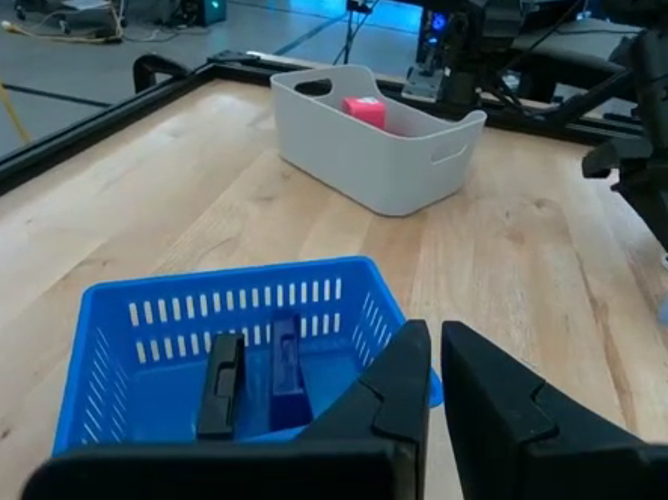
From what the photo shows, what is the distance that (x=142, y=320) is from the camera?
276mm

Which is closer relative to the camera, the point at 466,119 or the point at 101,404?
the point at 101,404

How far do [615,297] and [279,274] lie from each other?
27.7 cm

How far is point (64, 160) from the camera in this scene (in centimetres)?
50.4

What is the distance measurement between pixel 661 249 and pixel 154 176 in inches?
19.53

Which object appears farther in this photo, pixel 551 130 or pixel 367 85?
pixel 551 130

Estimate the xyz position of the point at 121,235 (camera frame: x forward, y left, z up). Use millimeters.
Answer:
(405, 166, 11)

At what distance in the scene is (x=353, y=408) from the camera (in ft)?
0.22

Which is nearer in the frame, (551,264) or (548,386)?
(548,386)

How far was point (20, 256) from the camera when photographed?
37.6cm

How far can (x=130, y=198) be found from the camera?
45.5 cm

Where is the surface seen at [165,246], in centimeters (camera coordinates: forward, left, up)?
(39.7, 13.0, 0.3)

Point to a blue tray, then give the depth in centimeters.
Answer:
[226, 354], 25.7 centimeters

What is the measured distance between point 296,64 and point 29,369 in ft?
2.12

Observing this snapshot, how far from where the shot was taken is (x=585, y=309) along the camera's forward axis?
0.36 metres

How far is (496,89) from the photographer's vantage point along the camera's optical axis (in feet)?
2.29

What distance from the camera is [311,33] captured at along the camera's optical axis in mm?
4749

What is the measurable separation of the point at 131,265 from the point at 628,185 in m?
0.41
